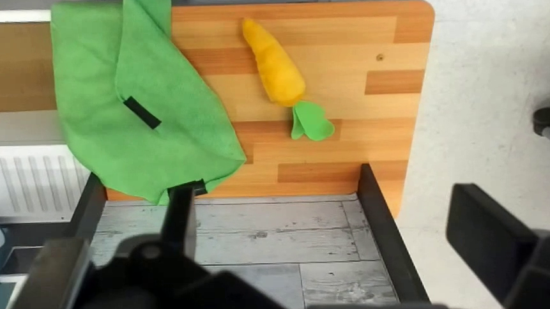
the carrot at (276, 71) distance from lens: 51 cm
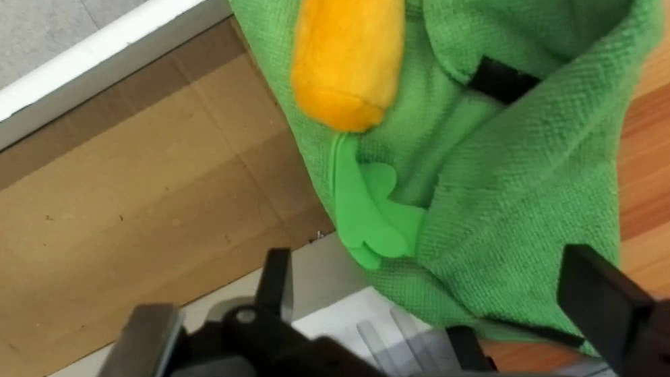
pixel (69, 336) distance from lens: 38 cm
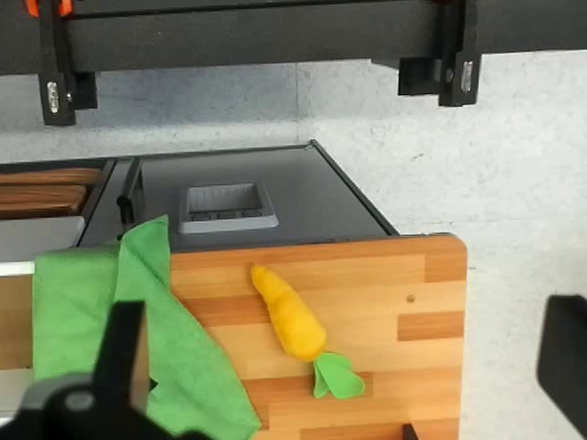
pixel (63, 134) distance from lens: 119 cm
